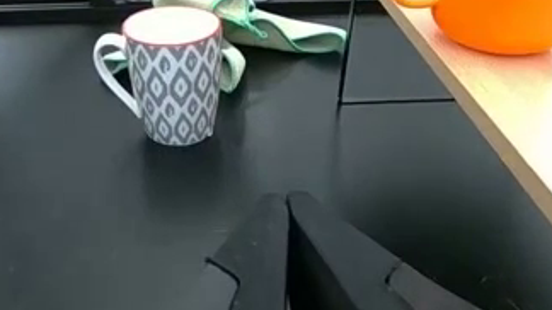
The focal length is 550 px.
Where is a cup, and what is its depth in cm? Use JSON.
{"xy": [167, 43], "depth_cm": 43.7}
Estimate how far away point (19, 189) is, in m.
0.450
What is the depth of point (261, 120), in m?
0.536
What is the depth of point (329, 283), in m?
0.070
